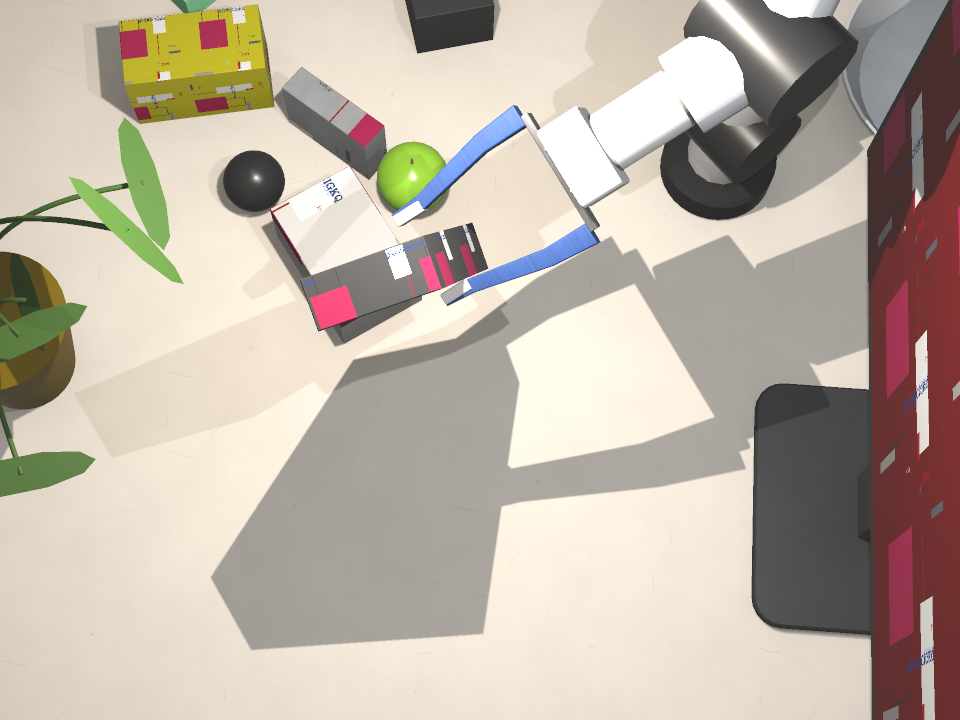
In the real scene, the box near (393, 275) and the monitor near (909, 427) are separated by forty-two centimetres, point to point.
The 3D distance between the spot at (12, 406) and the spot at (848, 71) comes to eighty-three centimetres.
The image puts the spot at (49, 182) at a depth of one hundred forty-eight centimetres.
